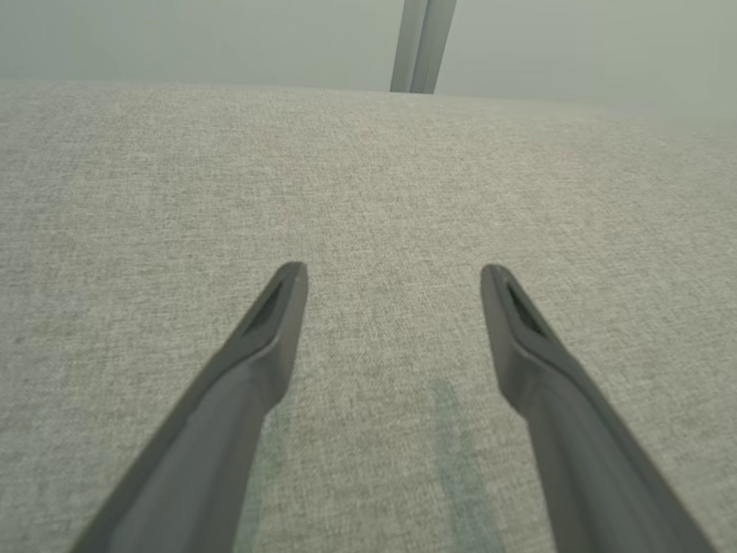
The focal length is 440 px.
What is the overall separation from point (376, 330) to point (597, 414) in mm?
78

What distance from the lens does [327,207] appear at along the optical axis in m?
0.181

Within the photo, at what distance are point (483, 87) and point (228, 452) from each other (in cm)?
68.4

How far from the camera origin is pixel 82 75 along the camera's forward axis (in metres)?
0.499

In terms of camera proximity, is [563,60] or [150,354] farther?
[563,60]

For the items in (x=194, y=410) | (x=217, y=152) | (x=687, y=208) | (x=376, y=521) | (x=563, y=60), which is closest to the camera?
(x=194, y=410)

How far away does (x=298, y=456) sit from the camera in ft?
0.359

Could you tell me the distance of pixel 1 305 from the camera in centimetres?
12.7

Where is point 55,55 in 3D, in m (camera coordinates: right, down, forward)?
(-0.360, -0.254, 0.480)

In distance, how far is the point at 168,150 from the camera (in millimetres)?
199

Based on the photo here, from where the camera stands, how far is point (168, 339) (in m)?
0.127

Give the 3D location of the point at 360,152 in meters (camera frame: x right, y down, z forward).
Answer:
(-0.003, -0.064, 0.220)

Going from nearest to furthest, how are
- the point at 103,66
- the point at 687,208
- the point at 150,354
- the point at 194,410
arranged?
the point at 194,410
the point at 150,354
the point at 687,208
the point at 103,66

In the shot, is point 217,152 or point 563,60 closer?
point 217,152

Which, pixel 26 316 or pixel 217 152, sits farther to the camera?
pixel 217 152

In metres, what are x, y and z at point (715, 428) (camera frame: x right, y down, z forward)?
(0.107, 0.047, 0.131)

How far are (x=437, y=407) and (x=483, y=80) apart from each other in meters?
0.630

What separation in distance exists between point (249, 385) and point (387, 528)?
54mm

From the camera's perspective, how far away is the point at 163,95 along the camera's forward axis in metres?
0.252

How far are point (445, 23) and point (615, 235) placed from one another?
493mm

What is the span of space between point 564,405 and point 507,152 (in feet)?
0.663

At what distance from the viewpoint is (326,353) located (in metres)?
0.131

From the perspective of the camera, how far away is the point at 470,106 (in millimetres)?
309
